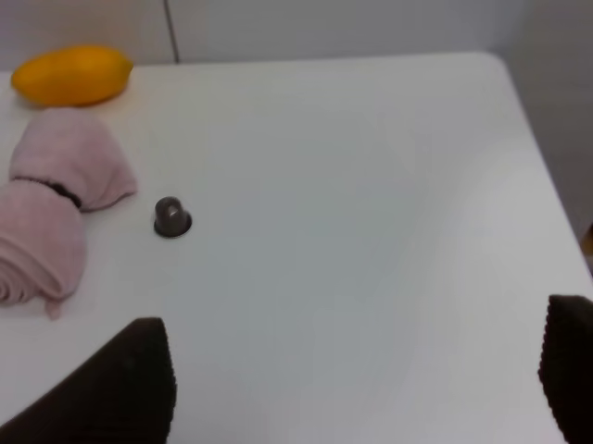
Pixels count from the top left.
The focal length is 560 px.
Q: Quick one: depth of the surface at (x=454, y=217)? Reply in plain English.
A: Approximately 380 millimetres.
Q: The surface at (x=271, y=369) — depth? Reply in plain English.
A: It's 305 millimetres away.
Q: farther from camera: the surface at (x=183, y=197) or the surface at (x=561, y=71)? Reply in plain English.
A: I'd go with the surface at (x=561, y=71).
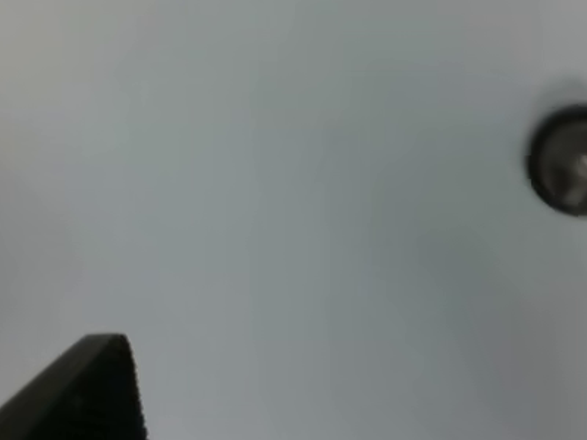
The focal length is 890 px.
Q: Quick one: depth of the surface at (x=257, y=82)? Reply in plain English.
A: Approximately 295 millimetres.
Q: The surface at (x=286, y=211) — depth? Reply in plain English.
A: It's 300 millimetres away.
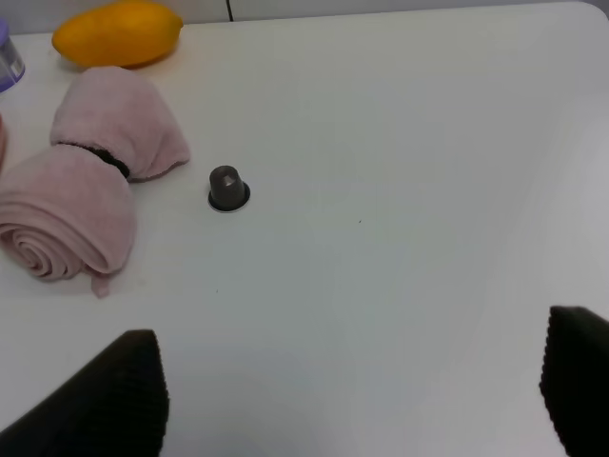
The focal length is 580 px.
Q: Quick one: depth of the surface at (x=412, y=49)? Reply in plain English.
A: Approximately 513 millimetres.
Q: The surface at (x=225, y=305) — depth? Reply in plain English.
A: It's 354 millimetres away.
